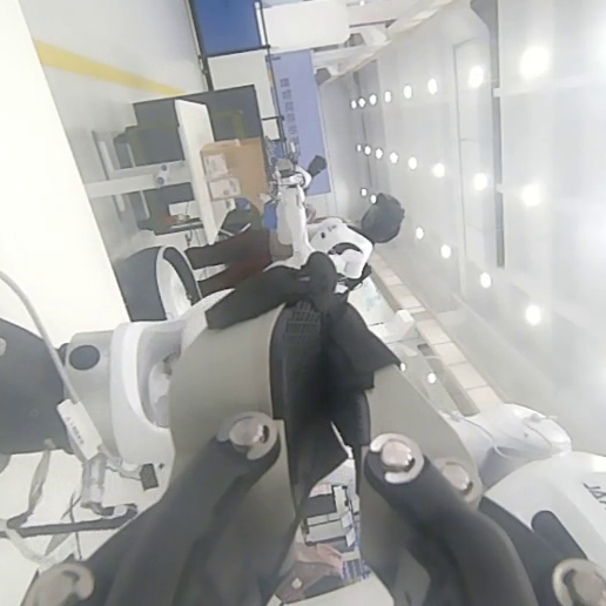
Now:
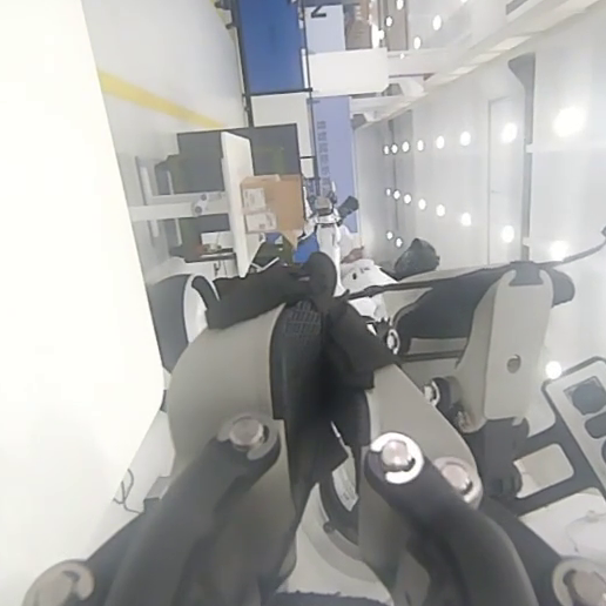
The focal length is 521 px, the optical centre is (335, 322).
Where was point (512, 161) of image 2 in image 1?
[480, 106]
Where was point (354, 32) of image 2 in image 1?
out of view
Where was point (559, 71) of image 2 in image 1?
[522, 8]
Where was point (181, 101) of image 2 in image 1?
[134, 69]
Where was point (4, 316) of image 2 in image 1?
out of view
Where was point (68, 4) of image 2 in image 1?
out of view
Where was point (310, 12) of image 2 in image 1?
out of view
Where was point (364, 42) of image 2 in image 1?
out of view
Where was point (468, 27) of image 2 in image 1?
out of view
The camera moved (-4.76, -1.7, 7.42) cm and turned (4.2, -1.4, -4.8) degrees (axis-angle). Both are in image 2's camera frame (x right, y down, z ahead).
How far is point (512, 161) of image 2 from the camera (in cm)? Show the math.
In image 1: (480, 106)
Lens distortion: small
With the camera's turn undone = (480, 106) rotated by (-4.2, 1.4, 4.8) degrees = (506, 161)
Parallax in x = 506 − 512 = -6 px, too small to triangulate
Depth by eye ≈ 669.7 cm
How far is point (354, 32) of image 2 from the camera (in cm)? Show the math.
In image 1: out of view, so can't triangulate
Depth by eye ≈ 637.8 cm
